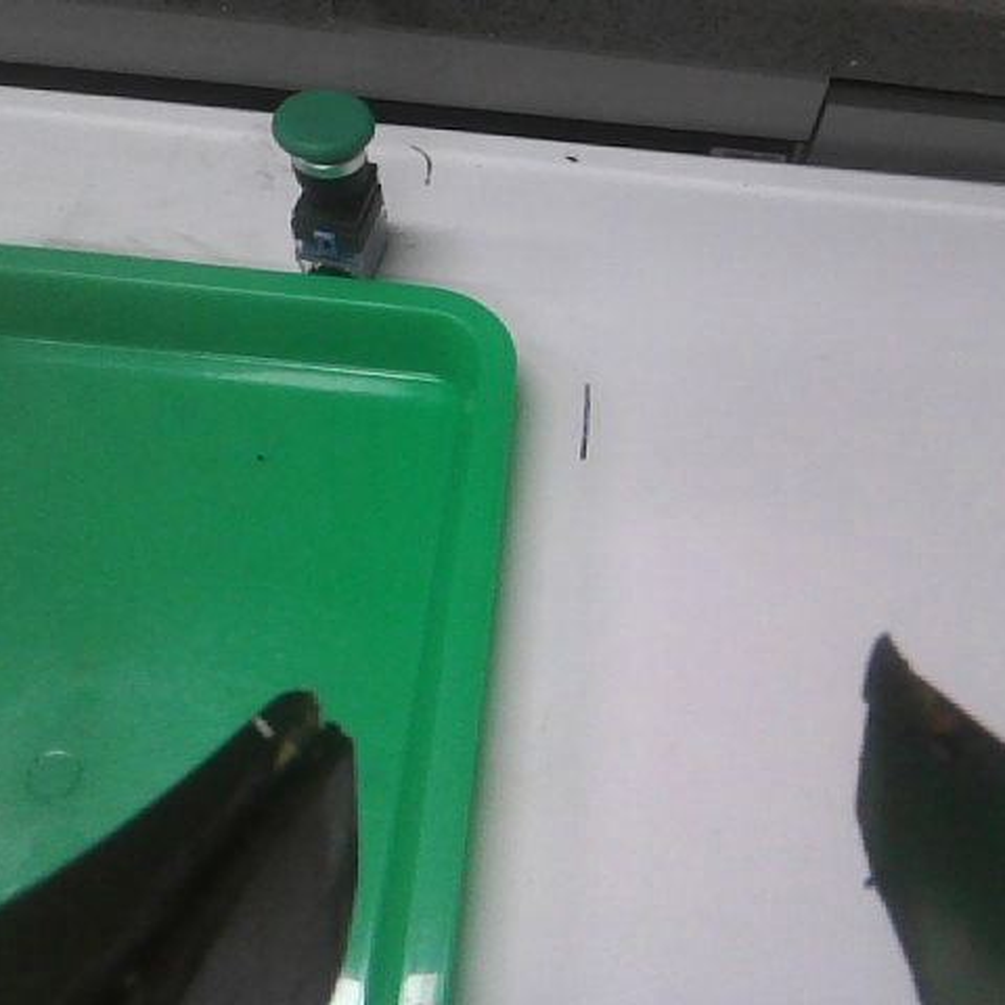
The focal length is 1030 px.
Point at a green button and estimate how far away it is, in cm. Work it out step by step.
Pixel: (323, 126)
Edges: (273, 126), (373, 126)
Apparent span = 373 − 273 = 100 px
Actual span ≈ 3.7 cm
Depth = focal length × actual span ÷ apparent span = 1030 × 3.7 ÷ 100 = 38.1 cm
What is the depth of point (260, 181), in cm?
47.5
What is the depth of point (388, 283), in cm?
40.7
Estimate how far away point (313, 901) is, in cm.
10.2
